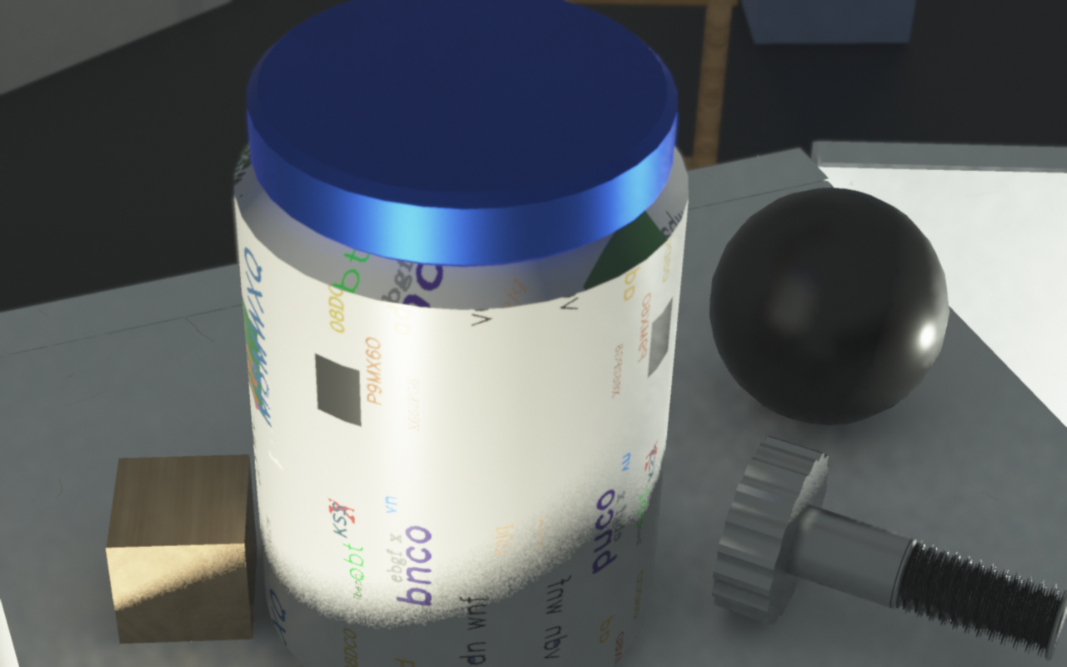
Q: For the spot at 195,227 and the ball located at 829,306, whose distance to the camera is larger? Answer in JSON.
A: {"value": "spot at 195,227"}
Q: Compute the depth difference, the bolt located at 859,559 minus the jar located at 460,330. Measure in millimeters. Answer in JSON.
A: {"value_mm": 73}
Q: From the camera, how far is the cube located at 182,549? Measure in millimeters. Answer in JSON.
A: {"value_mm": 393}
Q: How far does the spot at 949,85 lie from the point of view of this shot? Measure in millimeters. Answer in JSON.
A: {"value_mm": 3409}
